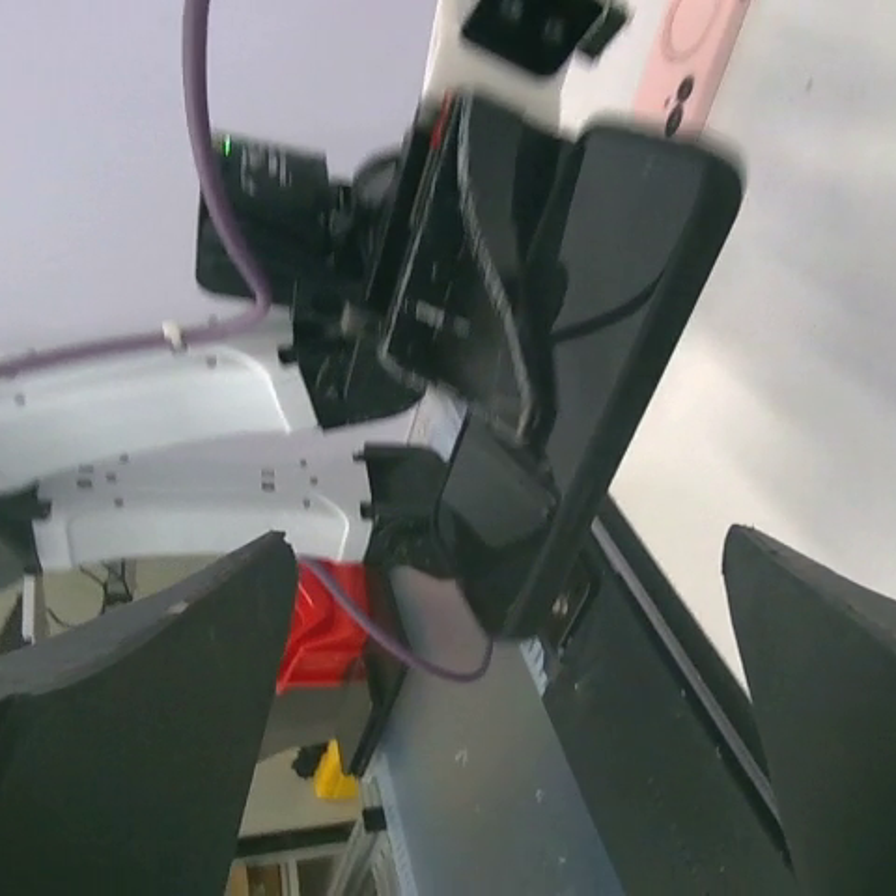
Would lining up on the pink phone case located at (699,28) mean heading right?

Yes

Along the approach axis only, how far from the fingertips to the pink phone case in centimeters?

40.7

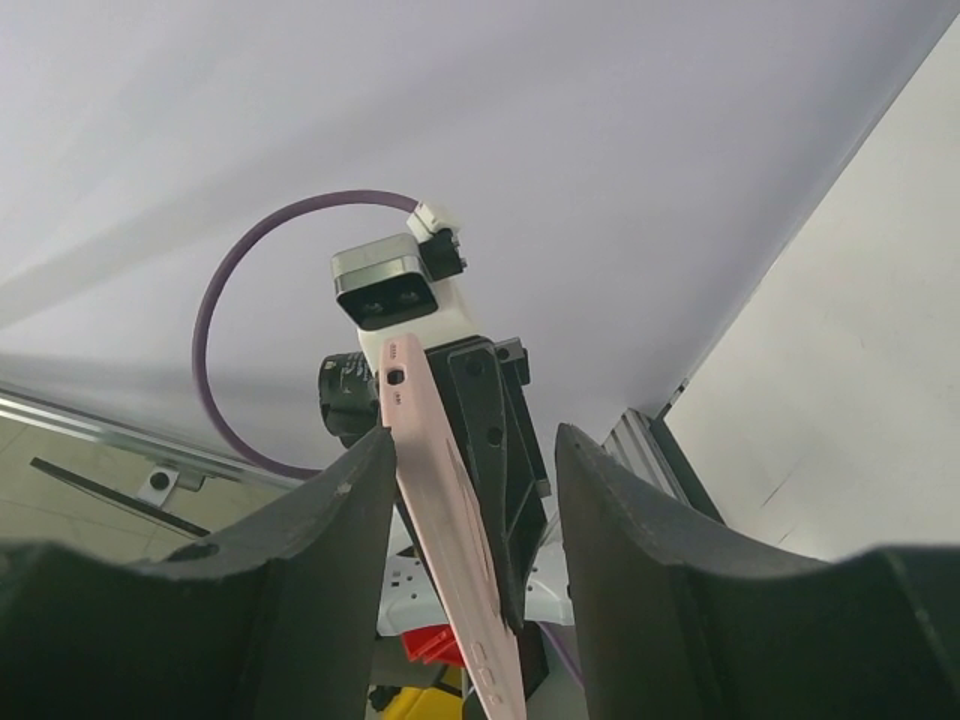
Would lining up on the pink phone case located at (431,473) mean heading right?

No

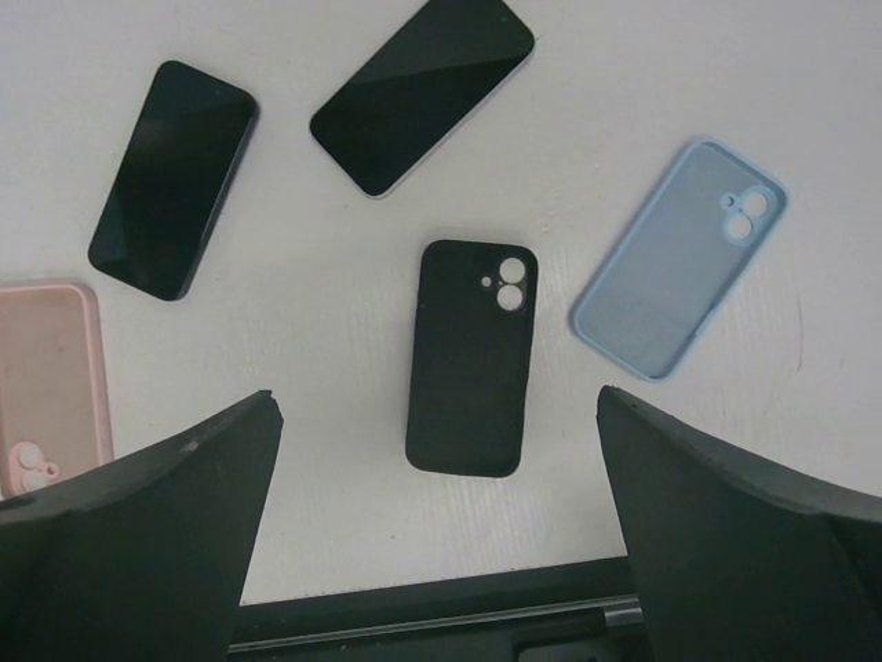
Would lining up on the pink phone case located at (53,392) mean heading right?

No

